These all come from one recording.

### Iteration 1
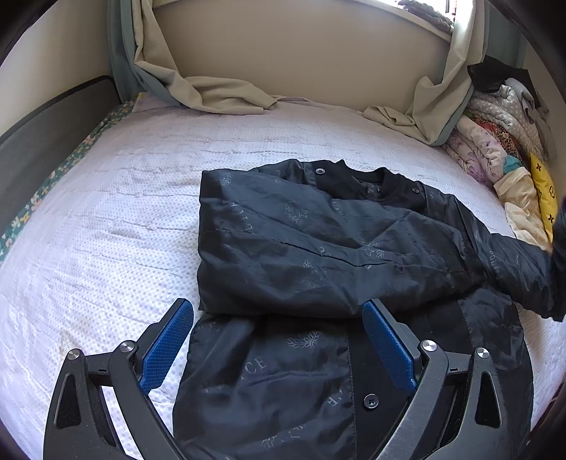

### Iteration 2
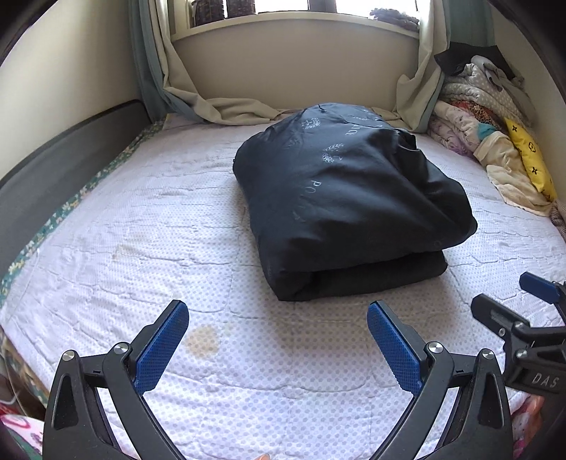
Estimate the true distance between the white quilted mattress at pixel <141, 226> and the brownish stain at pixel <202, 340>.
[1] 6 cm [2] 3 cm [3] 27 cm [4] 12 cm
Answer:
3
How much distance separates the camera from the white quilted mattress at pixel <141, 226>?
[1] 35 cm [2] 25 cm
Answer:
1
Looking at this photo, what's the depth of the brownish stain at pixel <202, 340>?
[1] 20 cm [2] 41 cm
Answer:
1
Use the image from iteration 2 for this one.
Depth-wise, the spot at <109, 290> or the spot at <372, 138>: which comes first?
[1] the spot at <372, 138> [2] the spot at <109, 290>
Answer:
1
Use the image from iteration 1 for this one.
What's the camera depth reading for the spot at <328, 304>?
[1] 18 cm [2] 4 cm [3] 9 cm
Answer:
1
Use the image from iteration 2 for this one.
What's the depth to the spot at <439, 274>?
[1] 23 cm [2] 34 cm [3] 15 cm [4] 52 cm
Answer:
1
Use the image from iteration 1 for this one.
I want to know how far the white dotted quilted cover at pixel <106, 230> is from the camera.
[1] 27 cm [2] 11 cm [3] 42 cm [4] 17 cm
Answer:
1
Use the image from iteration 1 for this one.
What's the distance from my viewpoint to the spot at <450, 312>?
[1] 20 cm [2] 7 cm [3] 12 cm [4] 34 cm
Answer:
1
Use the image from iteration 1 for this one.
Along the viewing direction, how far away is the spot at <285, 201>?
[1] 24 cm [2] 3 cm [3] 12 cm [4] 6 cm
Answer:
1
